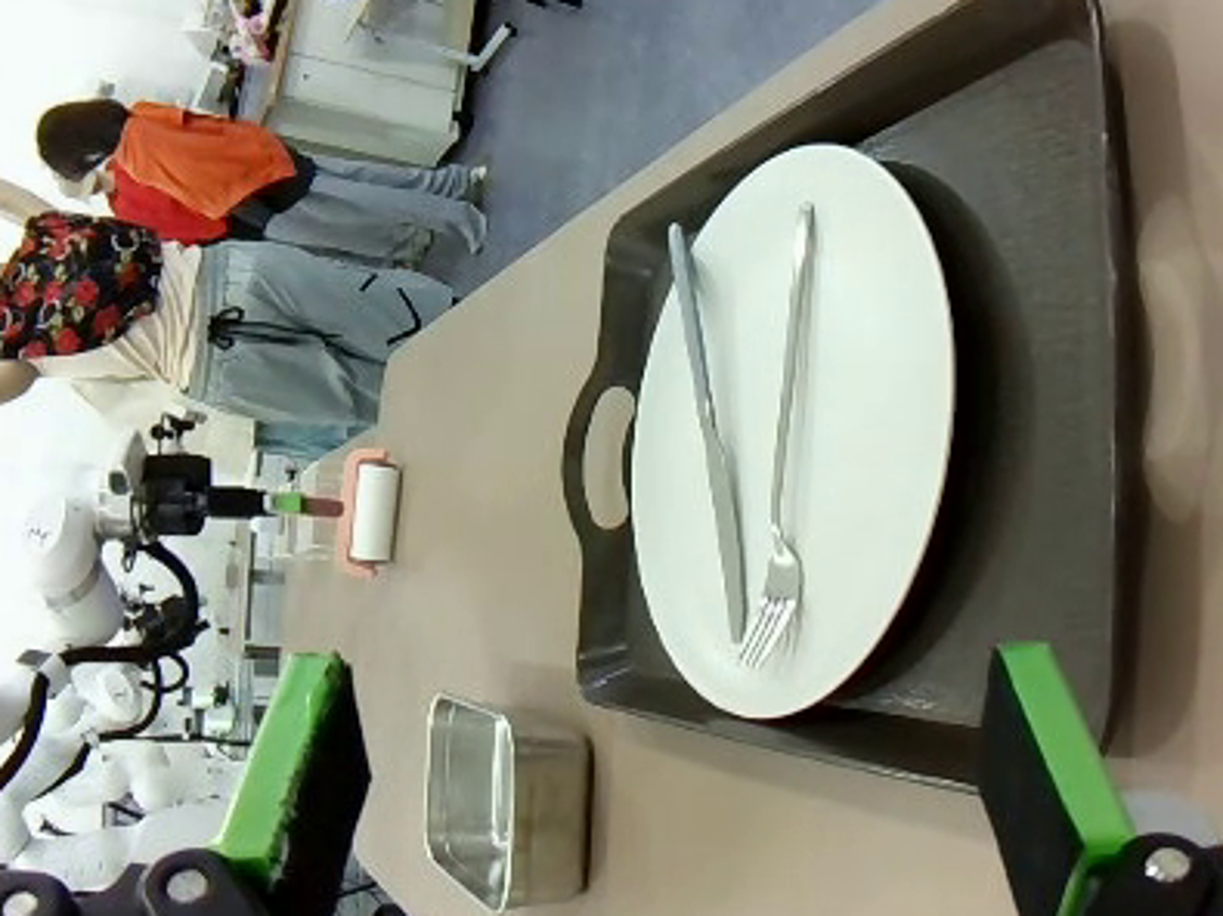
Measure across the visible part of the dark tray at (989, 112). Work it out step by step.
Physical size ≈ 29.6 cm
Opposite edges: (853, 69), (853, 762)
Apparent size = 762 - 69 = 693 px
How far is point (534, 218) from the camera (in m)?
3.55
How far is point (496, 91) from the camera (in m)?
4.23
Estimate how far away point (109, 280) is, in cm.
173.2
